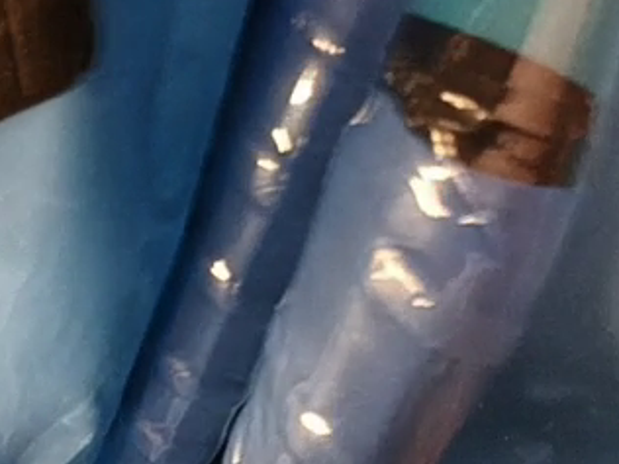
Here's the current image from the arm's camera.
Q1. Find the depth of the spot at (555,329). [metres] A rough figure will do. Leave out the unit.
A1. 0.09

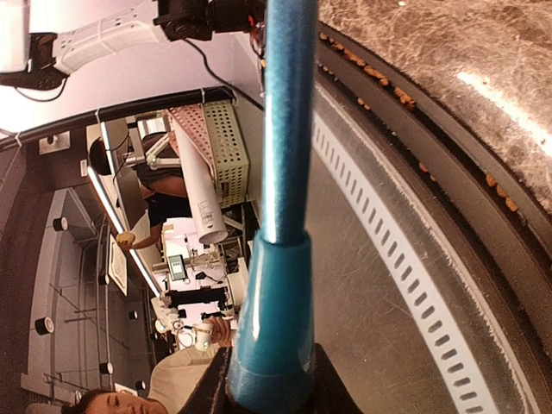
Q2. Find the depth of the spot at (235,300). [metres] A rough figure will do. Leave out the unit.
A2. 0.90

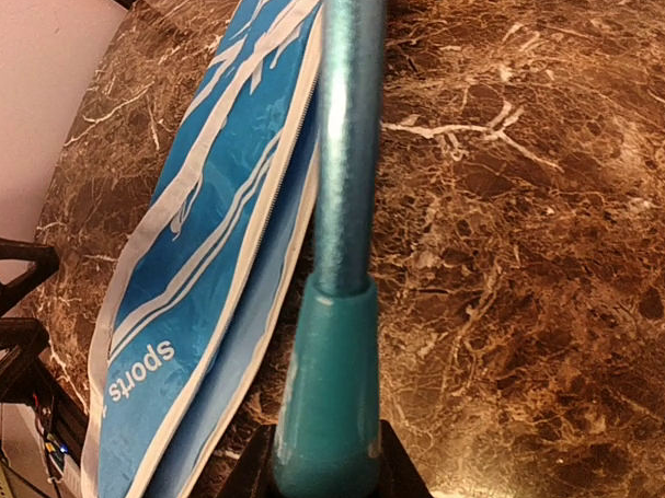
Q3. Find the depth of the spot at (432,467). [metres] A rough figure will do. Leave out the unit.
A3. 0.18

